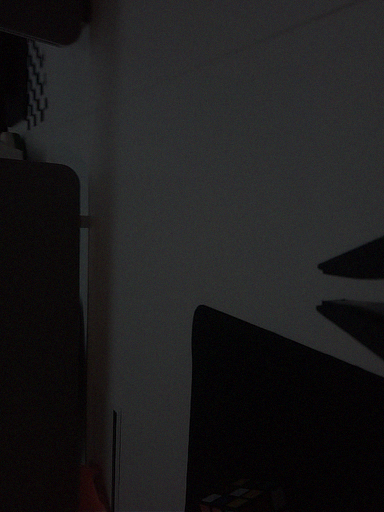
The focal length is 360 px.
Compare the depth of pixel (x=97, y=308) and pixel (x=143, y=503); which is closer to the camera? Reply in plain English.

It looks like pixel (x=143, y=503) is nearer.

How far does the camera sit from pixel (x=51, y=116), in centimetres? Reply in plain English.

Close to 86.0 cm.

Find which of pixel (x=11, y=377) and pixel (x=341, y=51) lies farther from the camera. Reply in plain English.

My answer is pixel (x=11, y=377).

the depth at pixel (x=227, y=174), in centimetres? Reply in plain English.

It's 38.3 cm away.

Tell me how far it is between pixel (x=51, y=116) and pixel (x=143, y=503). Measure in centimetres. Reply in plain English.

The distance is about 80.8 cm.

